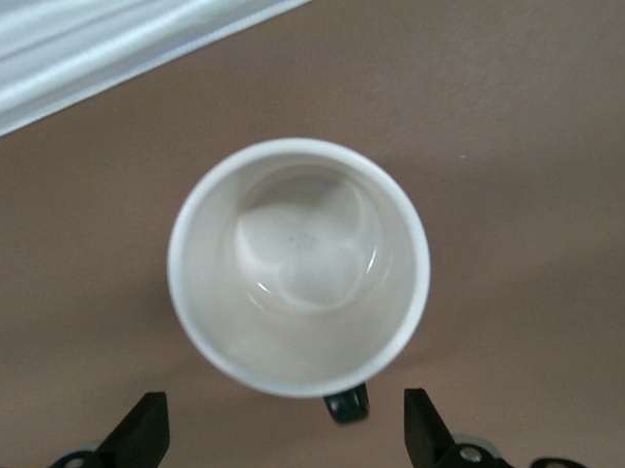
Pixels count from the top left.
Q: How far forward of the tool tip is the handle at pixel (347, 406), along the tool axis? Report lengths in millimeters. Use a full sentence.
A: Projected onto the approach axis, the distance from the fingertips to the handle at pixel (347, 406) comes to 24 millimeters.
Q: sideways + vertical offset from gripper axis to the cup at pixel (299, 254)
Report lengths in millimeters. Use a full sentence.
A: It's 3 millimeters right and 51 millimeters up in the gripper's frame.
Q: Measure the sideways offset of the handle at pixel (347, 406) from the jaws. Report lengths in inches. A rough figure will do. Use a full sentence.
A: The lateral shift required before the jaws line up with the handle at pixel (347, 406) is 1 inch to the right.
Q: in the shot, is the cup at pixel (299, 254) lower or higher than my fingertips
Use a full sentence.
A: In the shot, the cup at pixel (299, 254) appears higher than the fingertips.
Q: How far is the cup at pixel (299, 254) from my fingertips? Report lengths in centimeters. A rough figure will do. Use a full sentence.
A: The straight-line distance between the gripper tips and the cup at pixel (299, 254) is 8 centimeters.
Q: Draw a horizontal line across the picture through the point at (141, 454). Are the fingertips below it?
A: No.
